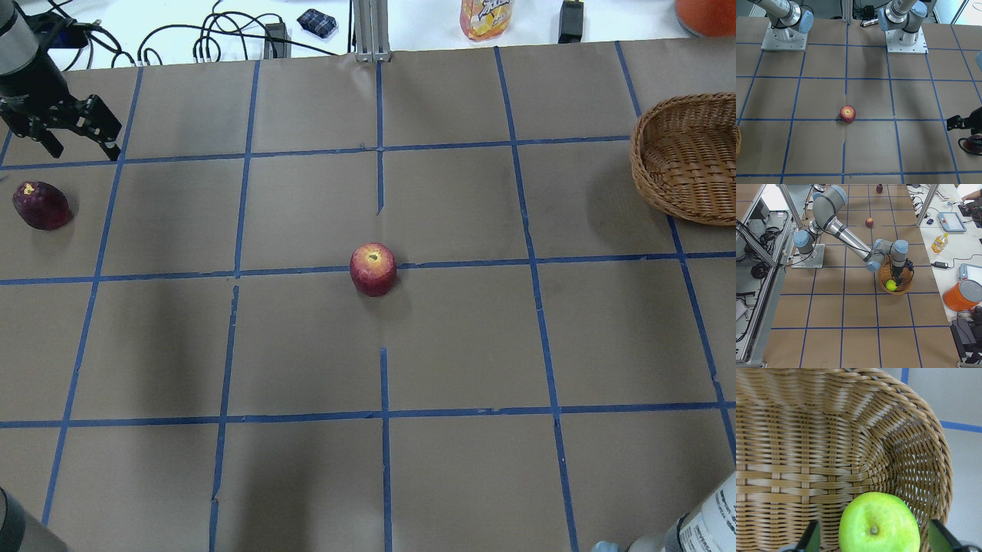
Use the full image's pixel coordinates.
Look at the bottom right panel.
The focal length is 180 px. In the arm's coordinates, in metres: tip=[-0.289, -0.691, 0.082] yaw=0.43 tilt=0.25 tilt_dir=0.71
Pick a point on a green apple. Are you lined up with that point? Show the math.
Green apple: at (879, 526)
Spot straight below the gripper: (867, 516)
Gap right in the image ≈ 0.011 m
Gap up in the image ≈ -0.010 m
Image right, in the arm's axes = (cos(yaw), sin(yaw)) = (cos(0.43), sin(0.43)) = (0.909, 0.417)
Image up, in the arm's axes = (-sin(yaw), cos(yaw)) = (-0.417, 0.909)
Move = gap right × image right + gap up × image up = 0.011 × (0.909, 0.417) + (-0.010) × (-0.417, 0.909) = (0.014, -0.005) m
Target = tip + move = (-0.289, -0.691) + (0.014, -0.005) = (-0.275, -0.696) m
Distance to move = √(0.014² + (-0.005)²) = 0.015 m
Lined up (within 0.02 m)? 0.015 < 0.02, so yes
